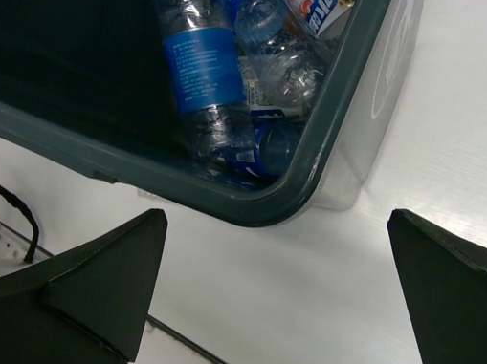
> Hey, is the hand aimed at the blue-labelled bottle seen at (196,31) to within about 2 inches? Answer yes or no.
No.
> how far to the bin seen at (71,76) from the fingertips
Round it.
10 inches.
> Along the approach direction, how far is the blue-labelled bottle seen at (196,31) past the fingertips? Round it.
8 inches.
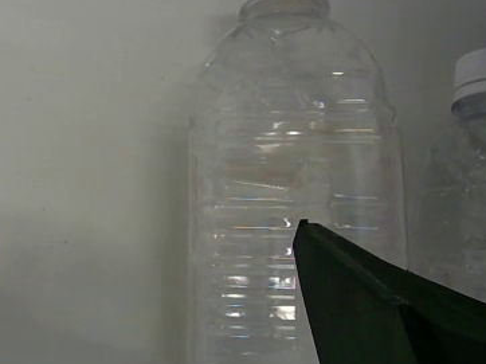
> how far to the white-capped bottle seen at (297,140) from the fingertips
Round it.
3 inches.
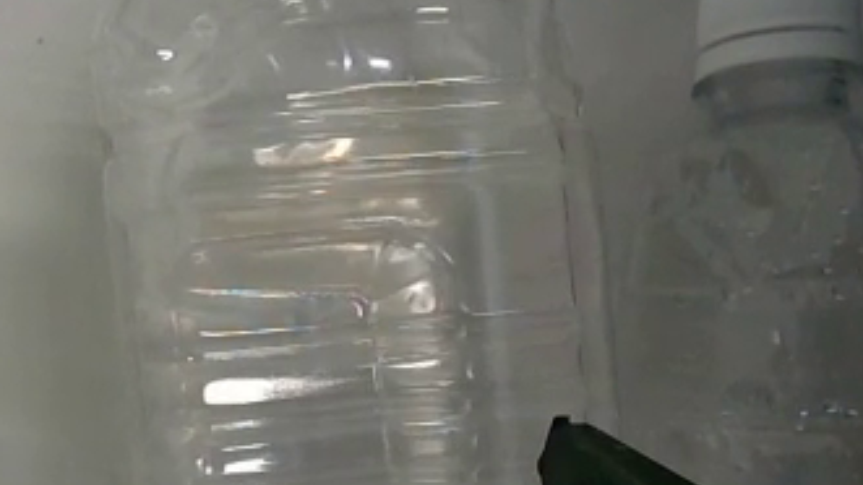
> how far to the white cap seen at (780,3) from the fingertips
Round it.
5 inches.
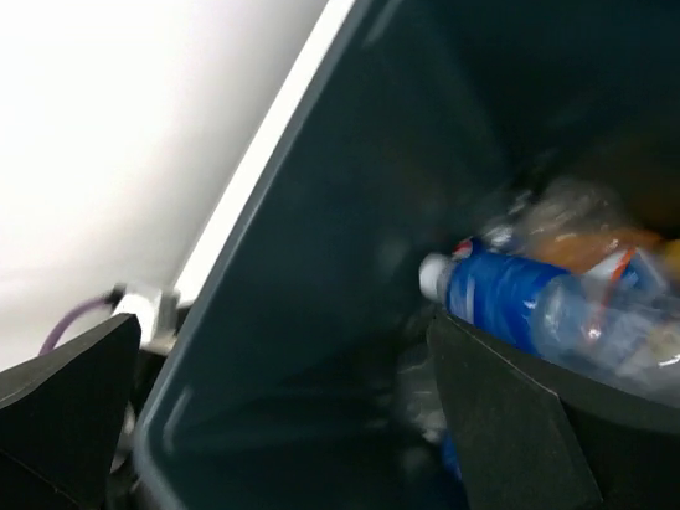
> how far to the bin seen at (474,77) from the fingertips
Round it.
10 inches.
